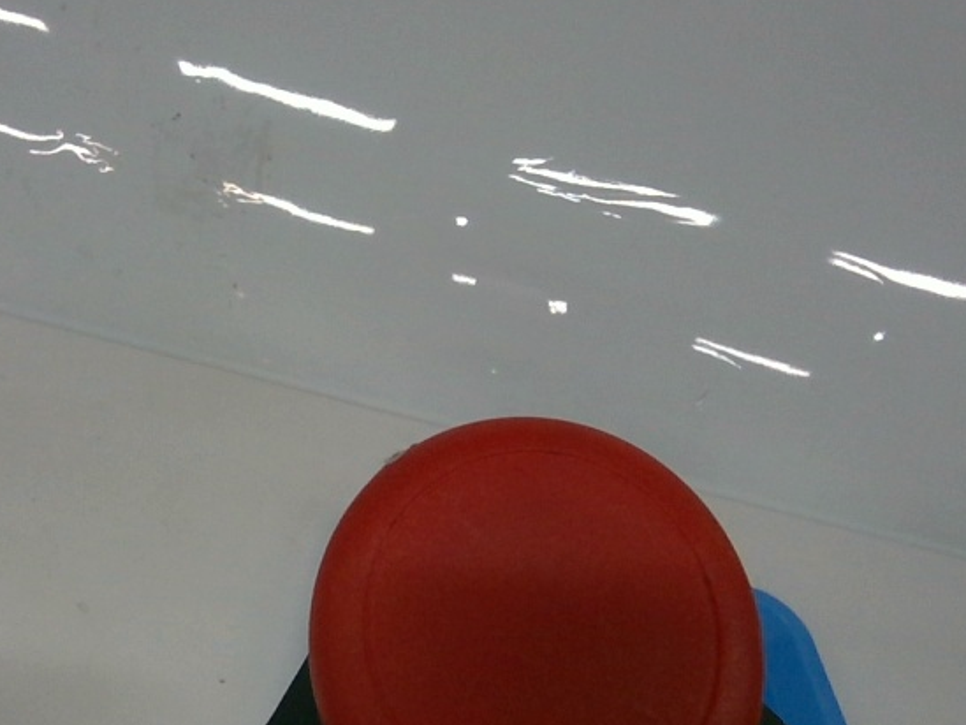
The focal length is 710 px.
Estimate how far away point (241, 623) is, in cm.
36.4
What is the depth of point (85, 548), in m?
0.372
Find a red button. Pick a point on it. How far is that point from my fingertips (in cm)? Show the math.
Where the fingertips would meet: at (483, 571), depth: about 10.0 cm
Red button: at (537, 641), depth: about 6.3 cm
Ahead = object depth - fingertip depth = 6.3 - 10.0 = -3.7 cm
Right of the fingertips: about 0.2 cm
Down from the fingertips: about -0.2 cm
Straight-line distance = sqrt(ahead^2 + right^2 + down^2) = sqrt((-3.7)^2 + 0.2^2 + (-0.2)^2) = 3.7 cm
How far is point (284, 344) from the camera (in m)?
0.512
